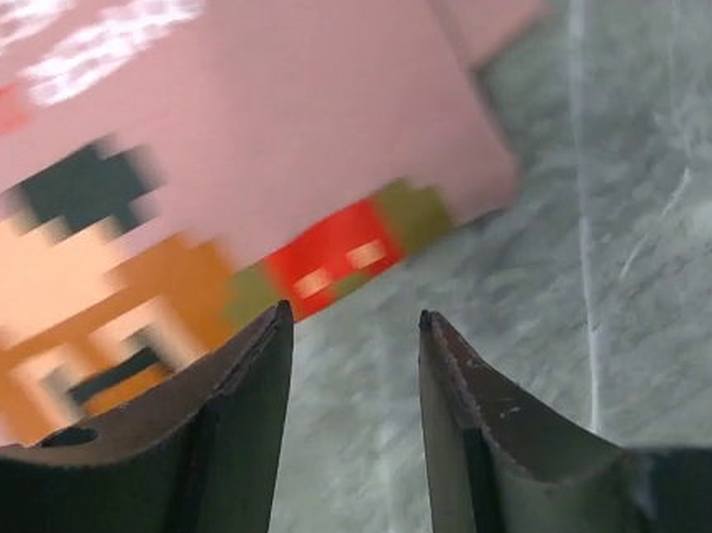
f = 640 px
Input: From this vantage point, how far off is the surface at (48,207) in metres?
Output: ~0.193 m.
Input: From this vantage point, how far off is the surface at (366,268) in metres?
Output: ~0.214 m.
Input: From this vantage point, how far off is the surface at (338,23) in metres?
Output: ~0.191 m.
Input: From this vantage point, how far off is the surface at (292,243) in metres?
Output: ~0.205 m.
